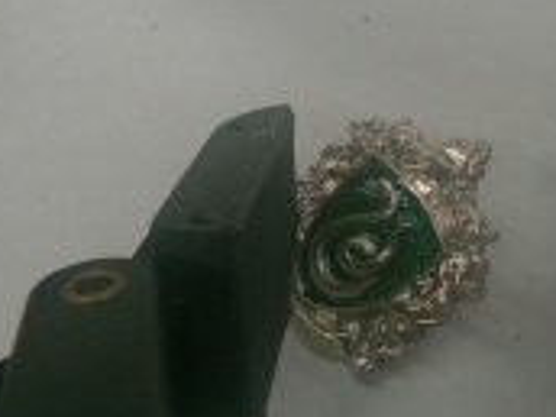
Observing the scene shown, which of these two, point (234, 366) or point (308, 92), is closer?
point (234, 366)

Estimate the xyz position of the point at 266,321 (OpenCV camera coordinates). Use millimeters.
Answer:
(-1, 12, 80)

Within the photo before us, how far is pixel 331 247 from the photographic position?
10.5 centimetres

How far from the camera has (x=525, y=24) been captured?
122mm

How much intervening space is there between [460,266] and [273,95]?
0.051 m

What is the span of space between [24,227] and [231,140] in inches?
2.23

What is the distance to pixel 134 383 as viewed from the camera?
61 millimetres

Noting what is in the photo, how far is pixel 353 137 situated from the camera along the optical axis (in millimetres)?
107

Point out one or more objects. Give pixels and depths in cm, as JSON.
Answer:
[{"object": "green crest badge", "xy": [386, 244], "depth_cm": 10.1}]

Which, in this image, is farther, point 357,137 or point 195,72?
point 195,72

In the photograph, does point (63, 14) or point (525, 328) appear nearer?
point (525, 328)

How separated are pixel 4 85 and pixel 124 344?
3.77 inches

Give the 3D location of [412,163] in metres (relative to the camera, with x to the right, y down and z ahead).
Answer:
(0.020, -0.007, 0.101)

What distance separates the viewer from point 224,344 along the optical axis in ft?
0.240

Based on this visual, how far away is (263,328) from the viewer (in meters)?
0.079

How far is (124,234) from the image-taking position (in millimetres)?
126

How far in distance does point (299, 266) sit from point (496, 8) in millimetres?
62

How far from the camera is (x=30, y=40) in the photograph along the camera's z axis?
5.83 inches
